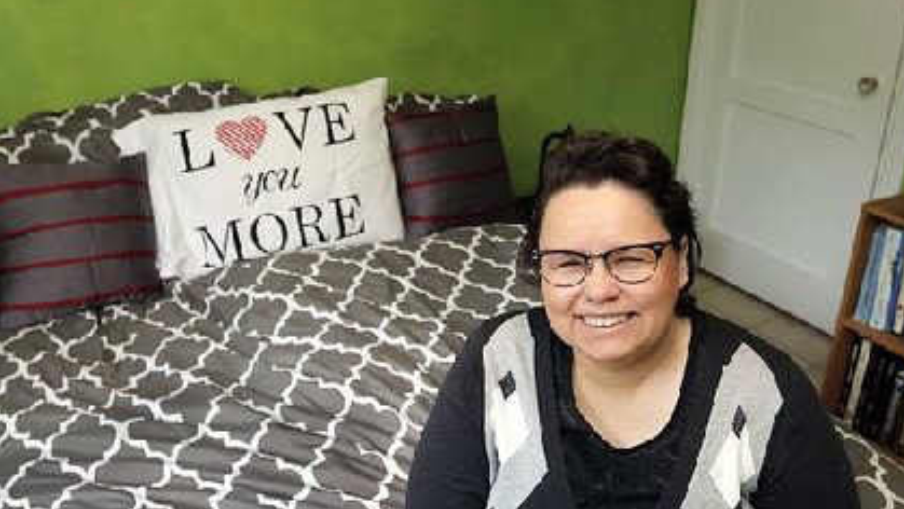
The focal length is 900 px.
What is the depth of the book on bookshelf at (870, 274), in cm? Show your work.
Edges: (881, 225), (862, 322)
True size: about 25.9 cm
Apparent size = sqrt((881 - 862)^2 + (322 - 225)^2) = 99 px
Depth = focal length * true size / apparent size = 900 * 25.9 / 99 = 235.5 cm
